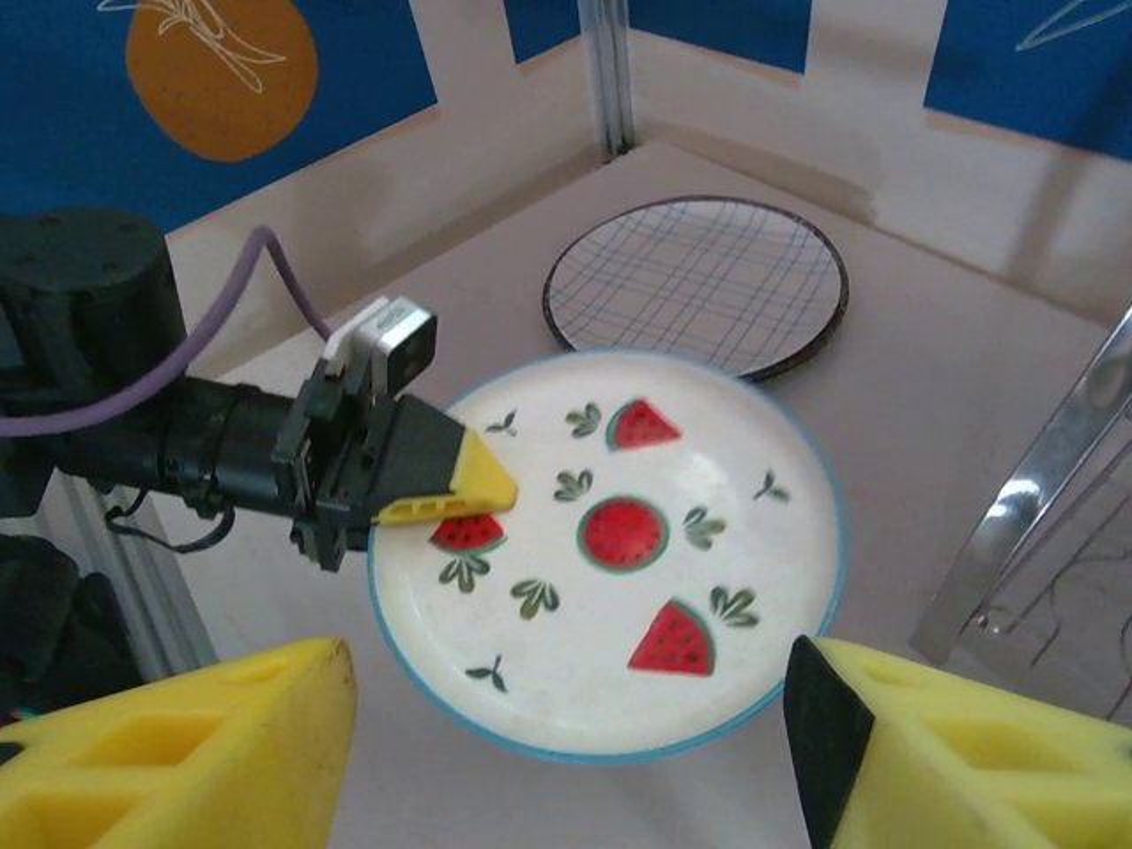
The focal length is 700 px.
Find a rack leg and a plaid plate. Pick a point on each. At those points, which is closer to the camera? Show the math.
Rack leg: pixel (1046, 478), depth ~ 30.2 cm
Plaid plate: pixel (696, 282), depth ~ 63.1 cm
Comparison: 30.2 < 63.1
Closer: rack leg
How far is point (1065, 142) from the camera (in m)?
0.53
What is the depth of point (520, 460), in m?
0.34
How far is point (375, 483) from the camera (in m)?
0.30
